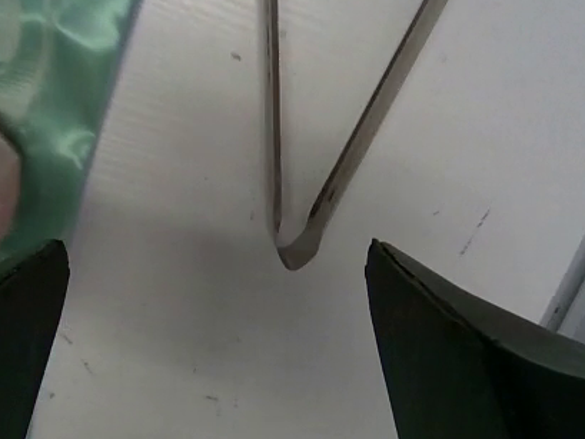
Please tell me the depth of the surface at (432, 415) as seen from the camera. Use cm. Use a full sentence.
The surface at (432, 415) appears at a camera distance of 10.5 centimetres.
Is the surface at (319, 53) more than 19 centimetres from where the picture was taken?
yes
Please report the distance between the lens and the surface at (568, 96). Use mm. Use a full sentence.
Along the camera's viewing axis, the surface at (568, 96) is 267 millimetres out.
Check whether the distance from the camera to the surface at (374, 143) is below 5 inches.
no
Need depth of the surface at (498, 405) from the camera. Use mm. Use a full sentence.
The surface at (498, 405) lies at roughly 79 millimetres from the camera.
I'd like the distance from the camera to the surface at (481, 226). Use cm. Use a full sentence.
From the viewpoint of this photo, the surface at (481, 226) is 28.2 centimetres away.
